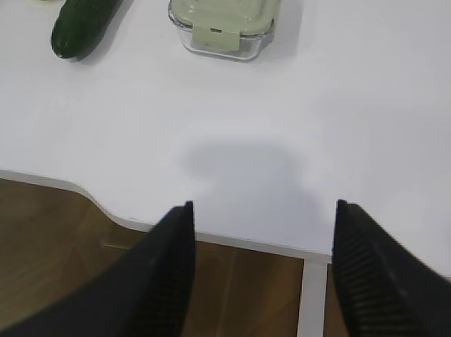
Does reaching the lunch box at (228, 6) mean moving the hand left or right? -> Left.
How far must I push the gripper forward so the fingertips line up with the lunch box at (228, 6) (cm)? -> 32.7 centimeters.
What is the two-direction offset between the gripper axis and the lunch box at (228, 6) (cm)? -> Left by 2.8 centimeters, up by 3.0 centimeters.
